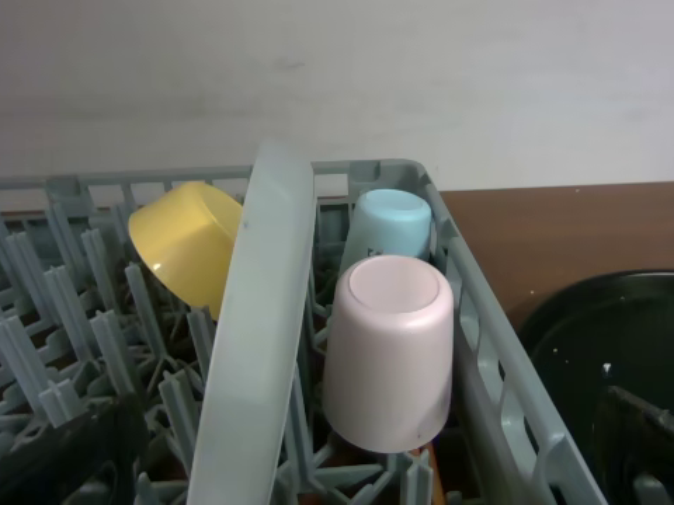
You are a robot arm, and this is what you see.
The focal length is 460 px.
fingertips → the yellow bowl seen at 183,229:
235 mm.
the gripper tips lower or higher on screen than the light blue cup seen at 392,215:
Lower.
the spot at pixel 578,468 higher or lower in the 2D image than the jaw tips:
Lower.
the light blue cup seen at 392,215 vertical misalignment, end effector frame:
Down: 46 mm.
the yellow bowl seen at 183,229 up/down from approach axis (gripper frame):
Down: 42 mm.
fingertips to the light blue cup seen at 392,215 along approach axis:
231 mm.
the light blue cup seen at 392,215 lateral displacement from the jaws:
Right: 14 mm.
